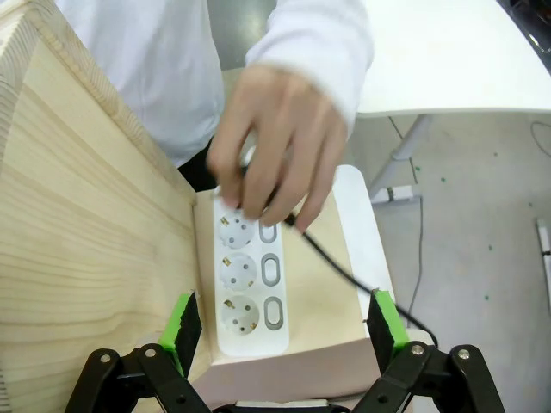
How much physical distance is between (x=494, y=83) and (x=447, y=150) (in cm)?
105.2

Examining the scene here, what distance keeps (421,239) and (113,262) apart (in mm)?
1371

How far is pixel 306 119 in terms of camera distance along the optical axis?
0.177 m

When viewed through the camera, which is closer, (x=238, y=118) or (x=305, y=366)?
(x=238, y=118)

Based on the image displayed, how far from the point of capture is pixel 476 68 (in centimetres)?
48.3

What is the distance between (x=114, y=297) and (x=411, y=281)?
4.339ft

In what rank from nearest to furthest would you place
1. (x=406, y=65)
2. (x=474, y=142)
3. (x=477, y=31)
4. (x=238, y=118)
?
(x=238, y=118)
(x=406, y=65)
(x=477, y=31)
(x=474, y=142)

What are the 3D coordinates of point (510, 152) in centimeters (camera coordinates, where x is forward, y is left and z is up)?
(140.8, -135.5, 35.1)

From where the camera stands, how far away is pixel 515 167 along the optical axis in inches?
54.36

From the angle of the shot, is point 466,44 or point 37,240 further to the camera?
point 466,44

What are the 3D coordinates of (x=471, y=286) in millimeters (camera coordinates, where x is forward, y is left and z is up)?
(1218, -905, -341)

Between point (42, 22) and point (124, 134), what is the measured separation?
0.107 m

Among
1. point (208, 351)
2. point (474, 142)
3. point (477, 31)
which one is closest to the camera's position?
point (208, 351)

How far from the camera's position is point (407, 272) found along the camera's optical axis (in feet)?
4.153

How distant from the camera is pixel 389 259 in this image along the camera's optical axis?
4.229 feet

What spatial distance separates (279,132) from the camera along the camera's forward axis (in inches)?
6.93

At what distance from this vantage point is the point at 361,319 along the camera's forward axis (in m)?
0.313

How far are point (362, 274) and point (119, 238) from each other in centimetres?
25.0

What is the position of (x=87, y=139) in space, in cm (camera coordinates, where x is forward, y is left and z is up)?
(14.2, 10.0, 3.9)

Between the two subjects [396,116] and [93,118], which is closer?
[93,118]

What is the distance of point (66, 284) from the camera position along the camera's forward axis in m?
0.107

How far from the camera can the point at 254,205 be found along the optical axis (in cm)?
19.5

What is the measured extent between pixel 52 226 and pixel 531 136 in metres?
2.223
